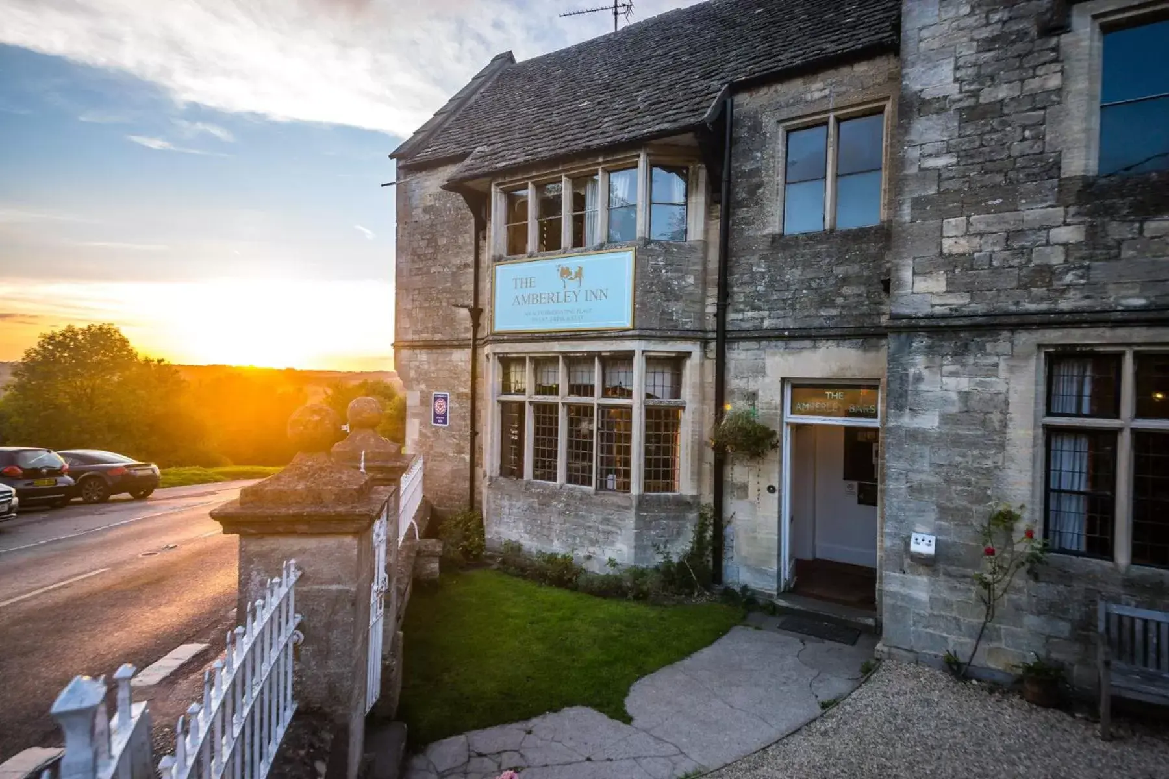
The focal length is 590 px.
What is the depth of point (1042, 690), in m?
5.391
